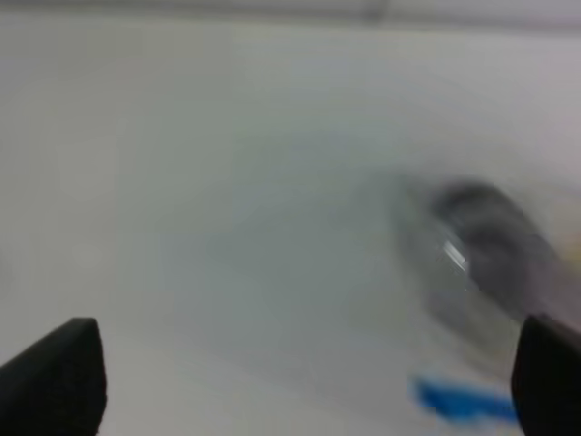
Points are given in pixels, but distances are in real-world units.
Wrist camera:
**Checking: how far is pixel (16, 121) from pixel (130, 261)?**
4.1 in

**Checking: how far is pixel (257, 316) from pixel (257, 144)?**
3.9 in

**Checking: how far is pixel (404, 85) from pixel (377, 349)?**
6.6 in

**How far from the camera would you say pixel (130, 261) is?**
11.4 in

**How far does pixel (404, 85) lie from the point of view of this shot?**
13.9 in

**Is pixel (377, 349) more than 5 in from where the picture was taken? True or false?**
true

